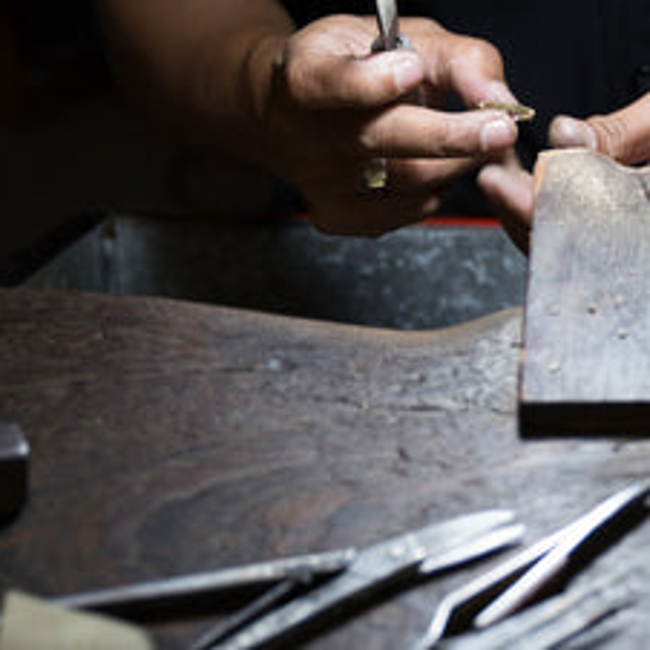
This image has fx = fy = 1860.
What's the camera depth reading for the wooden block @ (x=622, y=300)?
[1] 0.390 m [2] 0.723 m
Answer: [2] 0.723 m
